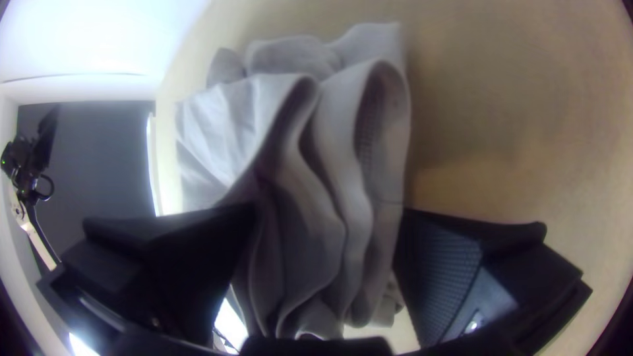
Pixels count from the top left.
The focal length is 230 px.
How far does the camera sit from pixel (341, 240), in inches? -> 3.5
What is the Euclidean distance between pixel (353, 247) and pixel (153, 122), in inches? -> 35.2
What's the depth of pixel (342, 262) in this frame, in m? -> 0.090
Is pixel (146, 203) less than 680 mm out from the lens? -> no
